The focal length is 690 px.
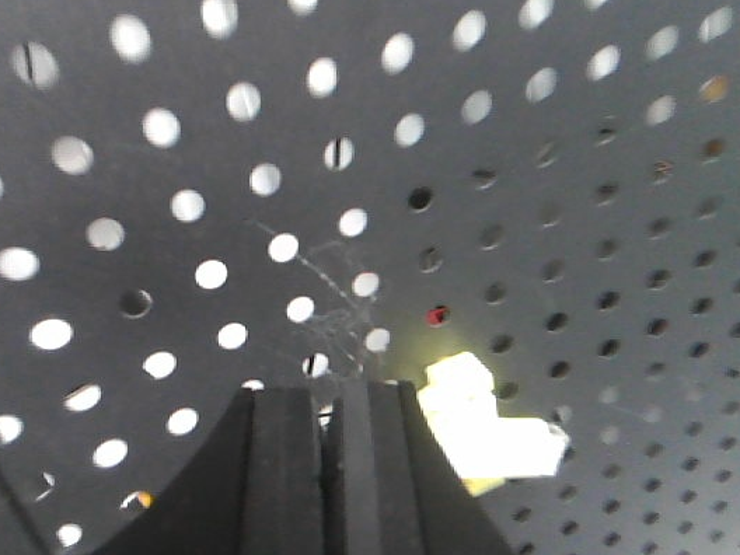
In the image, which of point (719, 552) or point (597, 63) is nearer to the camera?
point (597, 63)

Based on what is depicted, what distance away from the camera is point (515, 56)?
0.148 metres

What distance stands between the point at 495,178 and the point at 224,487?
10.1cm

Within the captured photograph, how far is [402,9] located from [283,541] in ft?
0.330

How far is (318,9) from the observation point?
0.128 meters

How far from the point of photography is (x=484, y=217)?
162 millimetres

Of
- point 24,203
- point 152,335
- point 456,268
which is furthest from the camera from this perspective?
point 456,268

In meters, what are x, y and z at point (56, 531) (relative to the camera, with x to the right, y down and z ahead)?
(-0.068, 0.056, 0.150)

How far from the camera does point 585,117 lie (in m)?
0.161

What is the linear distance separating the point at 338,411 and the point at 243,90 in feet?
0.208

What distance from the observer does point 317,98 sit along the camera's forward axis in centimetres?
13.4

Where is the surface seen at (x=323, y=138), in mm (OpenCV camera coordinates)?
(-9, -28, 138)

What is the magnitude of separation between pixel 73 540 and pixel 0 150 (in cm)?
8.9

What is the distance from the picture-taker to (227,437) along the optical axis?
0.305 ft

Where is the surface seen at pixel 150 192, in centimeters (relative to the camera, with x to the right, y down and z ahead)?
(-4.2, -1.6, 12.9)

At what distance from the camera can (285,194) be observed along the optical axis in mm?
140

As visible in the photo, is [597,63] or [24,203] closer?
[24,203]

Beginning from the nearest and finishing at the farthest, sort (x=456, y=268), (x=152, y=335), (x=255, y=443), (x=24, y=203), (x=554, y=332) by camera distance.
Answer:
(x=255, y=443), (x=24, y=203), (x=152, y=335), (x=456, y=268), (x=554, y=332)

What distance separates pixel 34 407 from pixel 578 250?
5.13 inches

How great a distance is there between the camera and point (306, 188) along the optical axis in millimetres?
141

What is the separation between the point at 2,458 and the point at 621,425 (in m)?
0.167

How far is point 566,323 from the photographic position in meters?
0.186

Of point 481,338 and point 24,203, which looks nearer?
point 24,203
